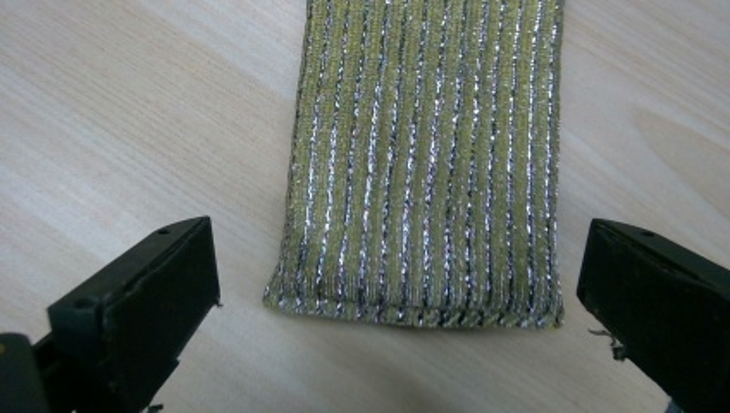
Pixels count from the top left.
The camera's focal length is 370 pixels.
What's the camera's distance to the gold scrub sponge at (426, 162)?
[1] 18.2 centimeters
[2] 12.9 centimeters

2

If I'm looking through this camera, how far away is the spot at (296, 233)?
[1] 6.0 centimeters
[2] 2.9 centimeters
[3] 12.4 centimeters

3

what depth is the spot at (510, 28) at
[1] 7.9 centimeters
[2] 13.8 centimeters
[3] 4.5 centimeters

2

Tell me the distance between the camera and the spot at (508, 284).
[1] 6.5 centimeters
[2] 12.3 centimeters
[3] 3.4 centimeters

2

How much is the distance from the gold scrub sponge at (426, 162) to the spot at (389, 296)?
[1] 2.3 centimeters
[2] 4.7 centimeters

2

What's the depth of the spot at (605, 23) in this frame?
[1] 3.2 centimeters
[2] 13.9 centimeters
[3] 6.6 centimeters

2

